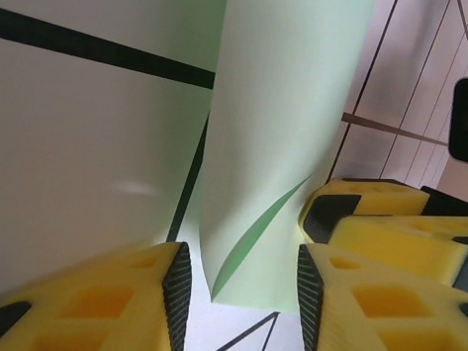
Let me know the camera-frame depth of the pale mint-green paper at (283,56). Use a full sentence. The camera is separated from the pale mint-green paper by 0.102m.
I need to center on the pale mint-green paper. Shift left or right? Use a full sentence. To grasp the pale mint-green paper, the jaws have to slide right.
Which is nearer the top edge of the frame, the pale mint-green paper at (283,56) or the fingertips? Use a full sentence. The pale mint-green paper at (283,56) is closer to the top edge than the fingertips.
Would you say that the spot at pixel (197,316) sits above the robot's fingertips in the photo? No.
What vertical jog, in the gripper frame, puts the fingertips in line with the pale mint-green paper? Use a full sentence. In the eye-in-hand camera, the up/down gap between the gripper's aim and the pale mint-green paper is 0.041m up.
